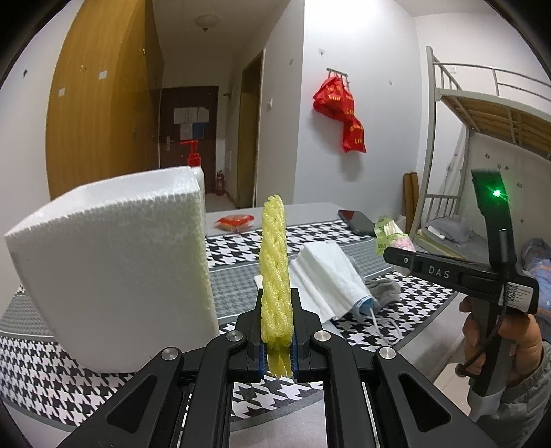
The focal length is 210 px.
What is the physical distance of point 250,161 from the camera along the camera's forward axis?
2.724m

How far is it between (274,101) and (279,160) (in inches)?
22.03

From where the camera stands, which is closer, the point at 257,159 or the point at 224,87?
the point at 257,159

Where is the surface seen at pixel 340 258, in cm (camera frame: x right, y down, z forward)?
(8.9, 2.5, 28.7)

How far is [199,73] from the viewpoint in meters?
2.722

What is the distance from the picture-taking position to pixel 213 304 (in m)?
0.155

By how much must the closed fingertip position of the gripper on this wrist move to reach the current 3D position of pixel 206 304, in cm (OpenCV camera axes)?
(-5.3, 1.4, 1.8)

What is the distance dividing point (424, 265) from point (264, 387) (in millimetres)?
175

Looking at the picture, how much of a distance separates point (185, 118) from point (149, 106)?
1143 mm

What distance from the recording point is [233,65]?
8.625ft

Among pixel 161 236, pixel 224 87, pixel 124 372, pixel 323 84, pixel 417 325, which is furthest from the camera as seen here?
pixel 224 87

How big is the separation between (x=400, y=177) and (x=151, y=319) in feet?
7.894

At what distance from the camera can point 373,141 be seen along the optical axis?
1600 millimetres

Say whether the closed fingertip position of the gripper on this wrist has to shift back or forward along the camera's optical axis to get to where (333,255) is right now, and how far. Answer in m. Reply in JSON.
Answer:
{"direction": "forward", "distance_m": 0.154}

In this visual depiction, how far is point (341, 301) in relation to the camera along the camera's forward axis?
22.9 cm

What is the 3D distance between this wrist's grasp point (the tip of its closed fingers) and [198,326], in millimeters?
75

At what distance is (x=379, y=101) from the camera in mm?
1451

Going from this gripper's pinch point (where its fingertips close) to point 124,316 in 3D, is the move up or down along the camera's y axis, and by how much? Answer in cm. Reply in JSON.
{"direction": "down", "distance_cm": 2.2}

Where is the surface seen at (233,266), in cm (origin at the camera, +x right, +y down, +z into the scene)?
(-7.2, 4.3, 34.3)

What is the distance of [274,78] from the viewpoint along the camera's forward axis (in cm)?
150.5

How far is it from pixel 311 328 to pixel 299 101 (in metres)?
1.531

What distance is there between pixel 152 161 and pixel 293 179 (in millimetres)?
2312

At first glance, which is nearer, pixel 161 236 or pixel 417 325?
pixel 161 236

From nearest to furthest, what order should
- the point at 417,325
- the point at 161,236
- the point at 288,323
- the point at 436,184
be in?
the point at 288,323, the point at 161,236, the point at 417,325, the point at 436,184

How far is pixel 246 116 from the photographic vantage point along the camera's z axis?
246.0 cm

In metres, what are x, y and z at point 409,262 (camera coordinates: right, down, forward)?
(0.137, 0.023, 0.187)

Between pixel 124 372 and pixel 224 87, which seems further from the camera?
pixel 224 87
